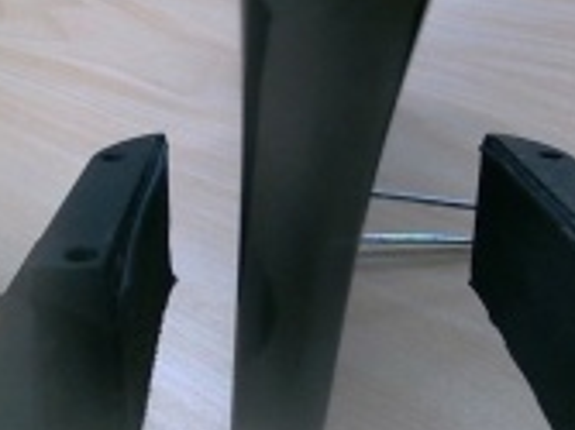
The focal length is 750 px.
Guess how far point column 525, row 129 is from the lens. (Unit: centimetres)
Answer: roughly 24.2 cm
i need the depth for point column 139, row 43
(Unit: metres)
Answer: roughly 0.297 m
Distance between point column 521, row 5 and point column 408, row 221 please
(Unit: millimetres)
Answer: roughly 115 mm
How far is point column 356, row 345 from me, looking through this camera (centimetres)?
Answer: roughly 20.0 cm
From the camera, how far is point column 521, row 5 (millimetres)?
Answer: roughly 284 mm
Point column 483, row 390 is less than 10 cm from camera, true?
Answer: no
